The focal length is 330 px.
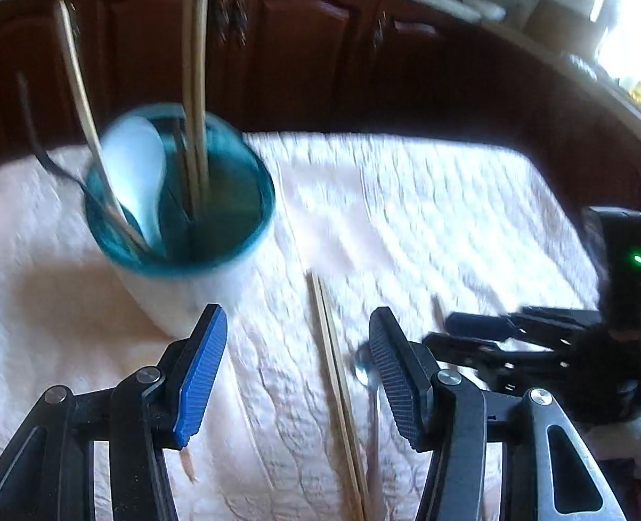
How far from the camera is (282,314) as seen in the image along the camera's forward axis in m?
0.284

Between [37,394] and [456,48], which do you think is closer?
[37,394]

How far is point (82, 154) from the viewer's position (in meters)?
0.278

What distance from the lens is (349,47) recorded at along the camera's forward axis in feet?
2.776

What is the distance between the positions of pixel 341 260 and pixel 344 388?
0.130 metres

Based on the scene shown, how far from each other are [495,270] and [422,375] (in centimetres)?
36.2

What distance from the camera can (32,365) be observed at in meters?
0.182

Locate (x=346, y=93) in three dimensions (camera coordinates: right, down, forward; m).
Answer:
(0.093, -0.542, 0.978)

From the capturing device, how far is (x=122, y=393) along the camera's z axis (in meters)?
0.068

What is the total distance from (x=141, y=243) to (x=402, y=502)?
264 millimetres

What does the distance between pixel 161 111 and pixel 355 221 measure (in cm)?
23.5

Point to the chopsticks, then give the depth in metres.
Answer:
[341,400], 0.248 metres

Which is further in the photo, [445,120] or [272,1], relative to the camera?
[445,120]

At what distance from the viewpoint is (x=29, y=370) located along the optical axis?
178 mm

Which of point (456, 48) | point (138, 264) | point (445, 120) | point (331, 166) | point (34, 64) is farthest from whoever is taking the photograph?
point (445, 120)

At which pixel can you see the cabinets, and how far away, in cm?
(301,48), 80.1 cm

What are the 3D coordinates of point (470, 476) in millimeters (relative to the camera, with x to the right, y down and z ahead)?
(31, 43, 50)

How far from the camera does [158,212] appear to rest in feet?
0.656

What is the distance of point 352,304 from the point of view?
0.307 meters
